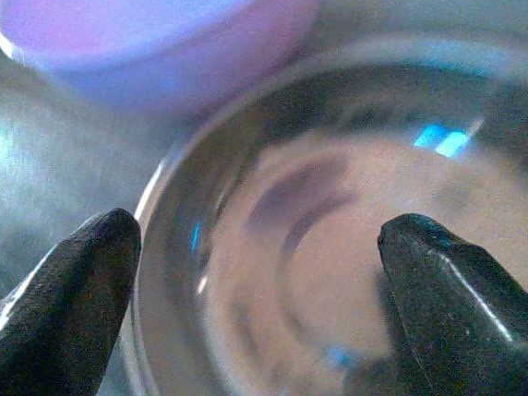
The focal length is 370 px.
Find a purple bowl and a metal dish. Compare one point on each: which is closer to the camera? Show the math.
Purple bowl: pixel (165, 49), depth ≈ 10.5 cm
Metal dish: pixel (387, 126), depth ≈ 12.7 cm
Depths: 10.5 < 12.7
Answer: purple bowl
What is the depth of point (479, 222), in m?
0.105
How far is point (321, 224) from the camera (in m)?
0.126
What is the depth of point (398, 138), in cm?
12.6
